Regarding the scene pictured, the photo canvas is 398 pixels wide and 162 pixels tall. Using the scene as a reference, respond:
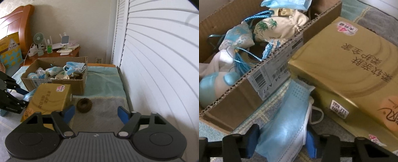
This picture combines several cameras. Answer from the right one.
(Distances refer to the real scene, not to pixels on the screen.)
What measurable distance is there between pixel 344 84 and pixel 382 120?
0.140 ft

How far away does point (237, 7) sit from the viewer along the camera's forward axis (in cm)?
22.0

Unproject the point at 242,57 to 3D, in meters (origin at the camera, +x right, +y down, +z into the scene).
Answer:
(-0.067, -0.029, 0.182)

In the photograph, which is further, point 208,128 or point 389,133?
point 208,128

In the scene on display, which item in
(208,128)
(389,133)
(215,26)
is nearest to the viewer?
(389,133)

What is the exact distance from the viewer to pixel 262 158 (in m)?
0.154

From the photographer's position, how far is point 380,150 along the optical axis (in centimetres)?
7.6

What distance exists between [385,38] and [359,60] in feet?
0.436

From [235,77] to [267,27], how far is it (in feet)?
0.359

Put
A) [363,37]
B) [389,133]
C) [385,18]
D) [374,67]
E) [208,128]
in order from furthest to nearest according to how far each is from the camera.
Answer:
1. [385,18]
2. [208,128]
3. [363,37]
4. [374,67]
5. [389,133]

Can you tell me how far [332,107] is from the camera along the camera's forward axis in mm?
146

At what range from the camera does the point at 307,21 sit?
20.9 centimetres

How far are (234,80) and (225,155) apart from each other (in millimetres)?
92

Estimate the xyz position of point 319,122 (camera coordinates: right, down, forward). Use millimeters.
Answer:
(23, 46, 169)

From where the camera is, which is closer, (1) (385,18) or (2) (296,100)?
(2) (296,100)

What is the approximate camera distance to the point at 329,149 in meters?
0.080

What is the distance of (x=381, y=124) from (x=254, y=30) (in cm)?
20.3

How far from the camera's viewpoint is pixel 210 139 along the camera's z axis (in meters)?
0.167

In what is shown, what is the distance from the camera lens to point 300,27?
0.214 m

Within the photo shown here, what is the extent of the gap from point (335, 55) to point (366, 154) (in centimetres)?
9.4

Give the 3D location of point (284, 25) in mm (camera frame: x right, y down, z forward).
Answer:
(-19, -80, 218)

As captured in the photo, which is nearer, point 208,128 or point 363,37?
point 363,37

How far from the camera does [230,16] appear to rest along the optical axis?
8.65 inches
